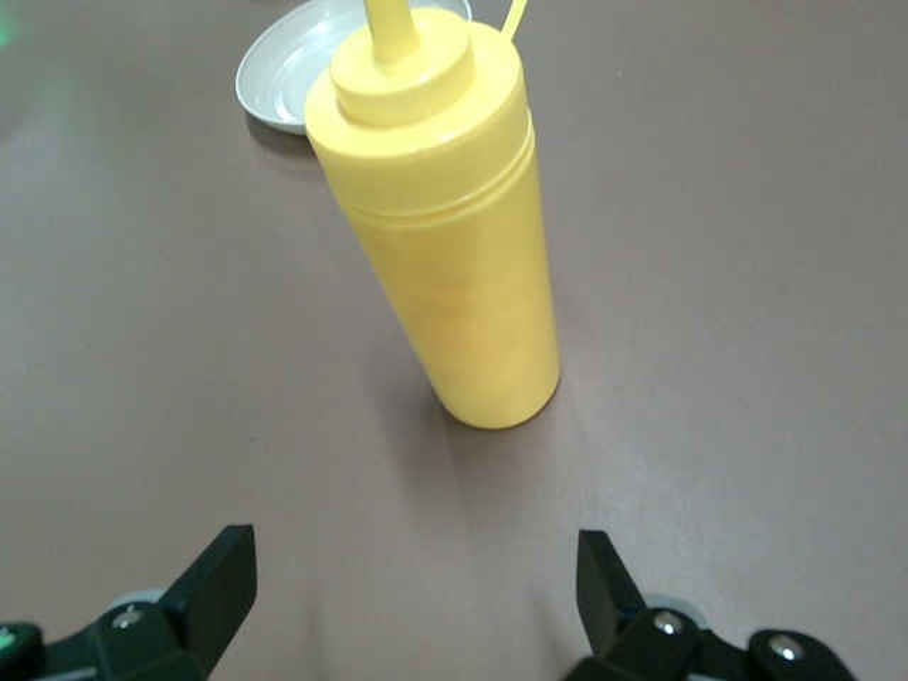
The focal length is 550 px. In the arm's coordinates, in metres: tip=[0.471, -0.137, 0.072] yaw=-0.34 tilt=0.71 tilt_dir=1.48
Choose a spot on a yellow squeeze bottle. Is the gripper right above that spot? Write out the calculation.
Yellow squeeze bottle: pixel (420, 126)
Where the gripper would land: (472, 585)
Error right in the image ~ 0.021 m (as if seen from straight overhead; perspective puts the point's pixel left of the landing spot)
Error up in the image ~ 0.074 m
Image right, in the arm's axes = (cos(yaw), sin(yaw)) = (cos(-0.34), sin(-0.34)) = (0.943, -0.333)
Image up, in the arm's axes = (-sin(yaw), cos(yaw)) = (0.333, 0.943)
Move = error right * image right + error up * image up = 0.021 * (0.943, -0.333) + 0.074 * (0.333, 0.943) = (0.044, 0.063) m
Target = tip + move = (0.471, -0.137) + (0.044, 0.063) = (0.515, -0.074) m
Length of the move = sqrt(0.044**2 + 0.063**2) = 0.077 m
Lined up (within 0.02 m)? 0.077 >= 0.02, so no
